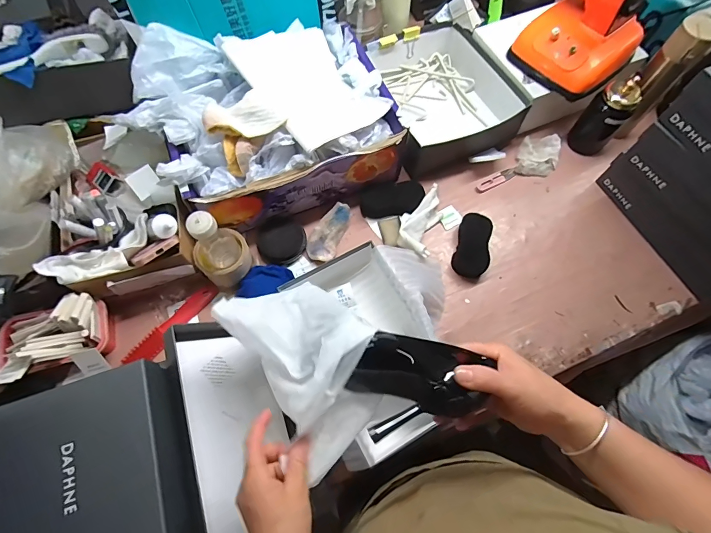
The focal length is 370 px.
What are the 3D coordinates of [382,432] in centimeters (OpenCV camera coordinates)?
(2.5, 15.3, 34.4)

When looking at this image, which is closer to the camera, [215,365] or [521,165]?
[215,365]

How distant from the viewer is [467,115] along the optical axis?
2.789ft

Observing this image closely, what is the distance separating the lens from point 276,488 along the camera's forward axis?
14.34 inches

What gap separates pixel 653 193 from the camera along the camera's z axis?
0.662 metres

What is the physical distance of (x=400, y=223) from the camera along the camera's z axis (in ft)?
2.416

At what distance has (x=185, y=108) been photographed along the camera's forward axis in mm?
616

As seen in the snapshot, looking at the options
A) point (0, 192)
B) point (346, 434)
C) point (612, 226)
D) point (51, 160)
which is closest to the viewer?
point (346, 434)

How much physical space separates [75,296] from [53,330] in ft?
0.238

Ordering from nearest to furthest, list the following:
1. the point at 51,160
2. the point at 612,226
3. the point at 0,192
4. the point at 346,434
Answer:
the point at 346,434, the point at 0,192, the point at 51,160, the point at 612,226

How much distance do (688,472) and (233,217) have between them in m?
0.682

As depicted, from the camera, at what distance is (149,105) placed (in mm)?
620

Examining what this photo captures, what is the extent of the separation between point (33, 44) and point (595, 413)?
0.990 meters

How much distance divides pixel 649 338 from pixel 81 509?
0.972m

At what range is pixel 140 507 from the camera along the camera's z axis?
40.4 cm

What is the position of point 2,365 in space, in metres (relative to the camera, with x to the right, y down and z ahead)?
(-0.562, 0.157, 0.592)

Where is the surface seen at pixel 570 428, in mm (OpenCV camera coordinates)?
(195, 148, 339)

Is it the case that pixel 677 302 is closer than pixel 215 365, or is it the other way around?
pixel 215 365

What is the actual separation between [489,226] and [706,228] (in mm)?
333

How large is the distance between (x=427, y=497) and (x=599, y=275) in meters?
0.552

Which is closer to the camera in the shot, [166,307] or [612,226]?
[166,307]

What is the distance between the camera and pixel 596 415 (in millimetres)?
344

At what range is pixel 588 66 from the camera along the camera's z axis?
2.291ft
